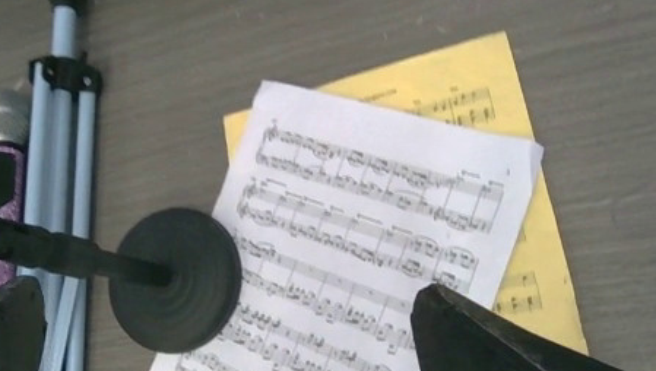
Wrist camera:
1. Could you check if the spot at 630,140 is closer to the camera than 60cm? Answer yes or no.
Yes.
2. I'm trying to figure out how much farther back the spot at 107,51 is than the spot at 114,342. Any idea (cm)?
7cm.
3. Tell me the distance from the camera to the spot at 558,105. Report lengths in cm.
42cm.
